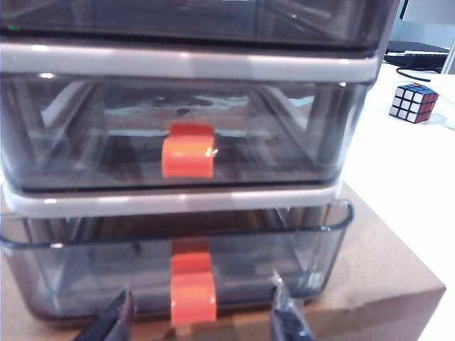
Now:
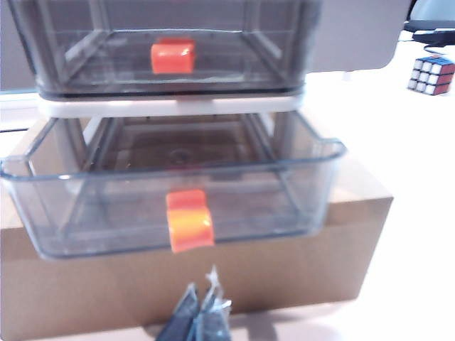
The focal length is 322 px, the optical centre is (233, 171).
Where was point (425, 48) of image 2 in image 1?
[398, 71]
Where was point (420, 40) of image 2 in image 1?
[392, 62]
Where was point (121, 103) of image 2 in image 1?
[115, 200]
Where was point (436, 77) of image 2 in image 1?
[417, 106]
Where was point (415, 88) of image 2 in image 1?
[397, 115]
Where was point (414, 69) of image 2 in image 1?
[395, 96]
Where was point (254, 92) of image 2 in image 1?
[280, 183]
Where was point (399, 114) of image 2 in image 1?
[384, 144]
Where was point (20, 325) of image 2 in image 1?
out of view
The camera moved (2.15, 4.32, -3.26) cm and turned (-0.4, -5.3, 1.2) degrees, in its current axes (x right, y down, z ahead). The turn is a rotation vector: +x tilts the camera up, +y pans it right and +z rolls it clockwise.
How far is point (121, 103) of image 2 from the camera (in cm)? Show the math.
Match in image 1: (115, 200)
Lens distortion: small
With the camera's turn undone = (115, 200) rotated by (0.4, 5.3, -1.2) degrees = (148, 199)
Parallax in y = 199 − 103 = 96 px
Pixels from centre = 199 − 171 = 28 px
Depth = (focal length × move down − pixels from centre × move ahead) / parallax = (322 × 4.32 − 28 × (-3.26)) / 96 = (1391.04 − (-91.28)) / 96 = 1482.32 / 96 = 15.4 cm
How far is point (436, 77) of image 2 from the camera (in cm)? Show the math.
Match in image 1: (417, 106)
Lens distortion: small
With the camera's turn undone = (417, 106) rotated by (0.4, 5.3, -1.2) degrees = (458, 95)
Parallax in x = 458 − 436 = 22 px
Pixels from centre = 458 − 233 = 225 px
Depth = (focal length × move right − pixels from centre × move ahead) / parallax = (322 × 2.15 − 225 × (-3.26)) / 22 = (692.3 − (-733.5)) / 22 = 1425.8 / 22 = 64.8 cm
